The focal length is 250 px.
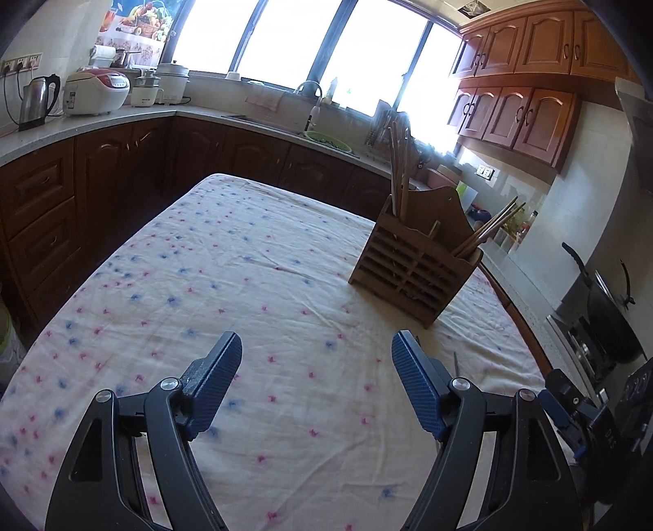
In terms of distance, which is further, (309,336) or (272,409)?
(309,336)

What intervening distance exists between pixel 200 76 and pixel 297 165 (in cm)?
120.4

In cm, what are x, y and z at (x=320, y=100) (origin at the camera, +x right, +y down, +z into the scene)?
(4.5, -113.0, 142.8)

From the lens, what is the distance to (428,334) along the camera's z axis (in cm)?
32.5

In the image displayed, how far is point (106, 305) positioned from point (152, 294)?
5.2cm

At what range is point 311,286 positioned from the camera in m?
0.321

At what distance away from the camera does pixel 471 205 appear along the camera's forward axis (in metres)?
1.386

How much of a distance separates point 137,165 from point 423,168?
1767mm

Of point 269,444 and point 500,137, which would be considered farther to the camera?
point 500,137

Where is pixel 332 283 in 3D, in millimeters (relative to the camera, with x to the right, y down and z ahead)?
(25, 21, 343)

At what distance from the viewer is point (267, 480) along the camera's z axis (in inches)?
4.94

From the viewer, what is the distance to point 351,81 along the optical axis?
152.4cm

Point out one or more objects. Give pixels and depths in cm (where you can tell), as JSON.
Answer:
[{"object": "kettle", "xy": [35, 102]}, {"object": "floral tablecloth", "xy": [229, 286], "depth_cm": 26.8}, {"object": "pan", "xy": [608, 306]}, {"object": "slatted wooden utensil holder", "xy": [412, 266], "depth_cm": 31.3}]

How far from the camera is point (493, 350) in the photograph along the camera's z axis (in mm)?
343

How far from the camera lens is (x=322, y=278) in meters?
0.346

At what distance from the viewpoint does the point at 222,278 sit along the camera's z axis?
27.4cm

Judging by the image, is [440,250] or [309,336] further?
[440,250]

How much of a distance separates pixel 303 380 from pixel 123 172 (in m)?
1.204
